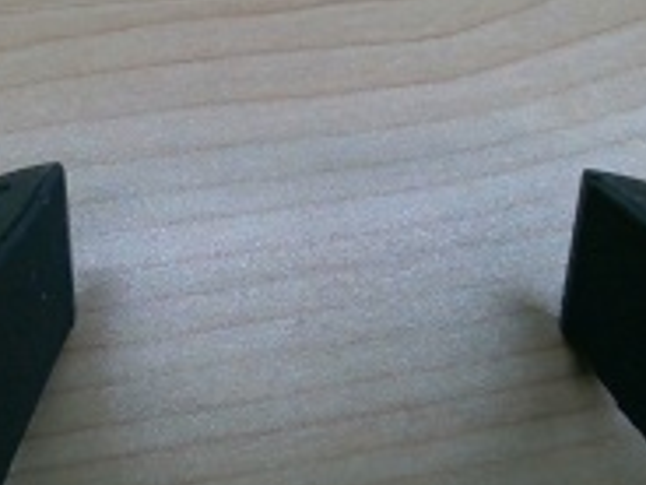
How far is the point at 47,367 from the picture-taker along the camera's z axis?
83mm

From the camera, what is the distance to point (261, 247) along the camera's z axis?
114mm

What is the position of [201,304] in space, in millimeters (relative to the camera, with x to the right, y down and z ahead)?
(-18, 9, 109)

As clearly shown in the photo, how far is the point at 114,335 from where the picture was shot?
0.348 feet

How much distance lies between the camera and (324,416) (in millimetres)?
105

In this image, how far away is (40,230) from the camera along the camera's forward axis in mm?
79

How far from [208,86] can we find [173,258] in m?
0.031

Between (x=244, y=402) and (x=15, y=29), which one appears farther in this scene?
(x=15, y=29)

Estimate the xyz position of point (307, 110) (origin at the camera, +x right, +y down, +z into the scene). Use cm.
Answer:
(-0.3, -2.2, 12.4)

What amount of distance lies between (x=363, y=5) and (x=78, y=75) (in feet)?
0.168

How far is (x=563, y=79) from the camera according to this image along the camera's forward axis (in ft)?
0.429

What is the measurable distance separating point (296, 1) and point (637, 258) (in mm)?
76

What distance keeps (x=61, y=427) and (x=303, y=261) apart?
4.1cm

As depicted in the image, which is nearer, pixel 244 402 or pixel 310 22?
pixel 244 402

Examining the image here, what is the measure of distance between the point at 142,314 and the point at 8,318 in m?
0.037

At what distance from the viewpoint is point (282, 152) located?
12.0 cm

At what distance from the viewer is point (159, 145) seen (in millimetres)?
119

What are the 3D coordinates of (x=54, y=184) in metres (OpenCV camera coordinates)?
(-0.030, -0.006, 0.083)

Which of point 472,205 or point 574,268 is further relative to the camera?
point 472,205

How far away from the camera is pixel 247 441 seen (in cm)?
10.2
